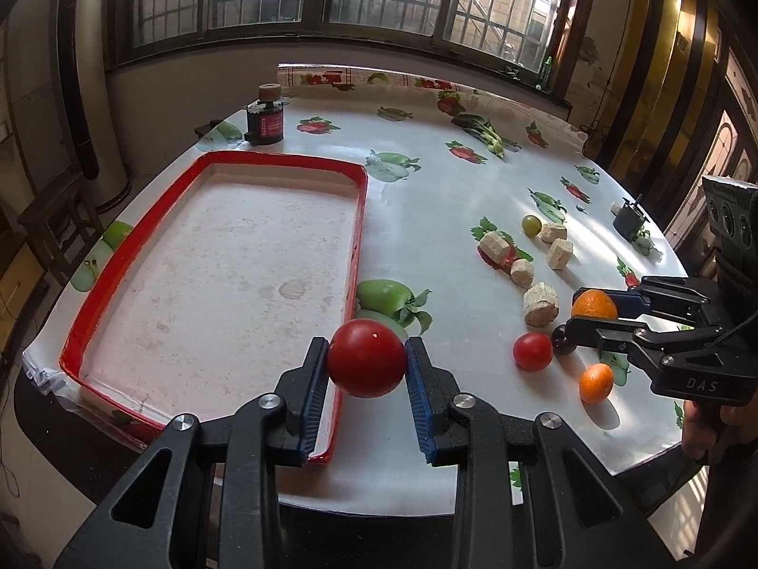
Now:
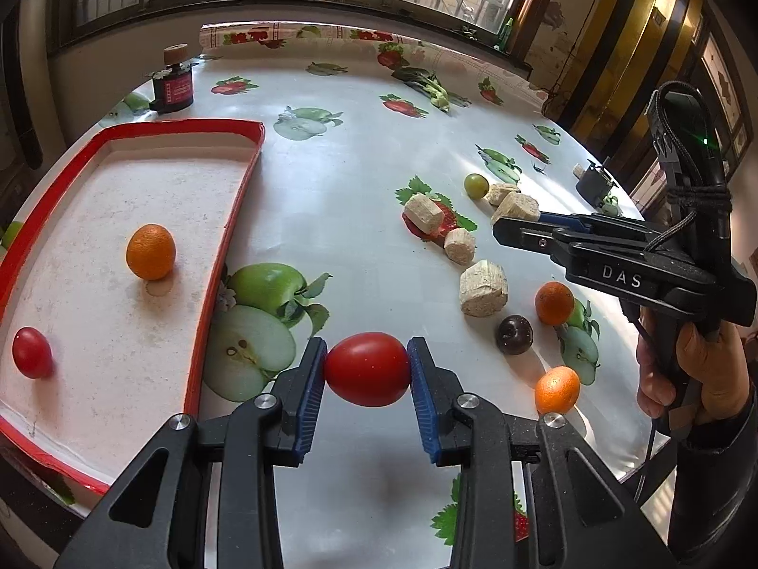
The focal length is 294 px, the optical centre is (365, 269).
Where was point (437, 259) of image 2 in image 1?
[505, 283]
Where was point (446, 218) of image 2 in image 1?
[510, 251]
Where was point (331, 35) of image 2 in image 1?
[397, 83]
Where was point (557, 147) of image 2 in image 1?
[596, 187]
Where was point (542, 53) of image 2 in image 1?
[580, 90]
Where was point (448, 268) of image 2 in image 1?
[513, 290]
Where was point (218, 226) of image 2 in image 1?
[337, 248]
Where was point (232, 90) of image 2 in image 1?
[316, 130]
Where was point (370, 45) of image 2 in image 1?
[431, 92]
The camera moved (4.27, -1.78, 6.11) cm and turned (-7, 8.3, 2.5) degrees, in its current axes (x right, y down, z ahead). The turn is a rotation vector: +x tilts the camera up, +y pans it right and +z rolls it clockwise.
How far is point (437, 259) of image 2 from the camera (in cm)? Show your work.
Match in image 1: (505, 283)
Lens distortion: too large to triangulate
Depth by eye ≈ 22.5 cm
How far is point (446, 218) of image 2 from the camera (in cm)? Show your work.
Match in image 1: (510, 251)
Lens distortion: too large to triangulate
Depth by eye ≈ 25.9 cm
